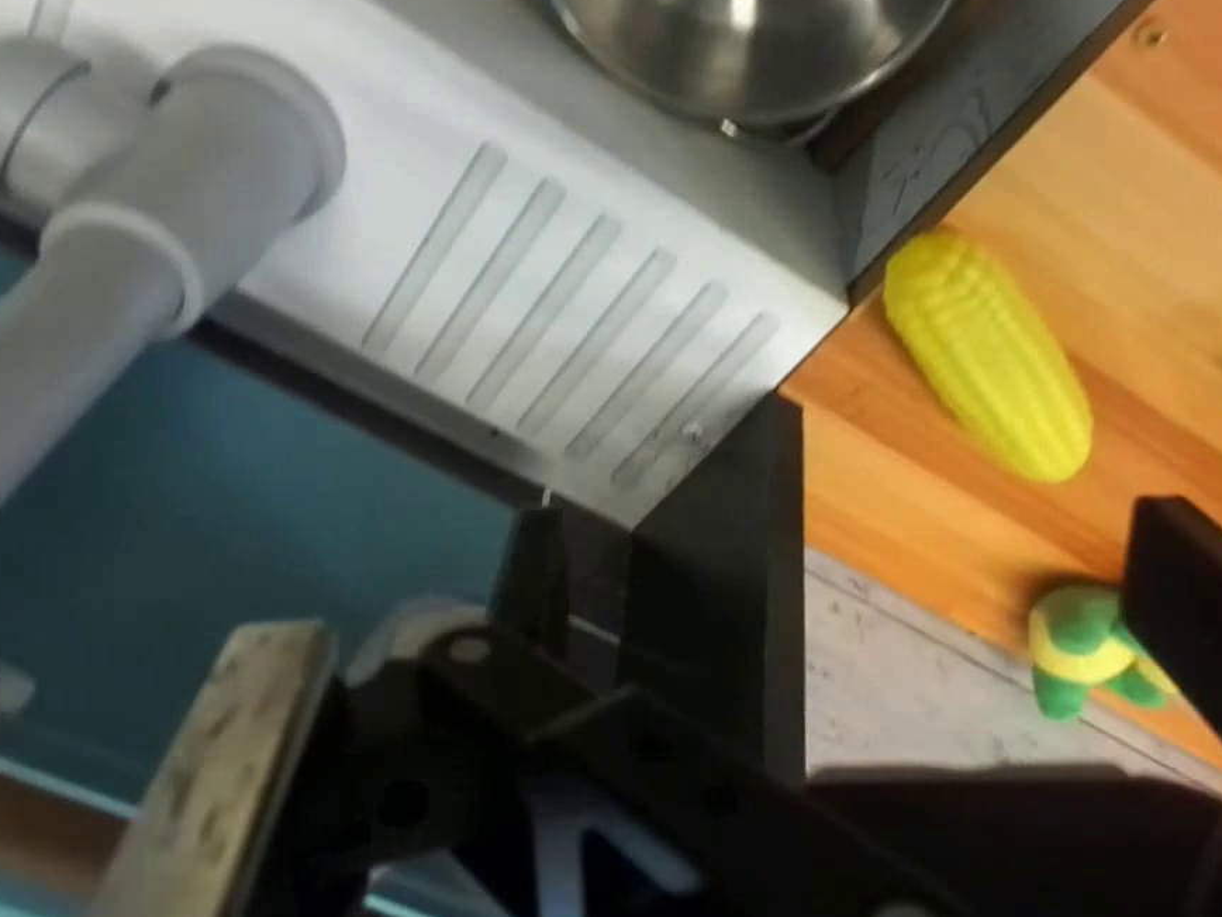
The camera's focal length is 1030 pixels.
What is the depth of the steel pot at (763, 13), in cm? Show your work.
Physical size ≈ 10.3 cm
Opposite edges: (563, 31), (934, 31)
Apparent size = 934 - 563 = 371 px
Distance from the camera = focal length × physical size / apparent size = 1030 × 10.3 / 371 = 28.6 cm
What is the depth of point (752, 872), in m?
0.074
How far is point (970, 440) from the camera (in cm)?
32.2
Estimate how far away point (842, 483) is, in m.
0.336
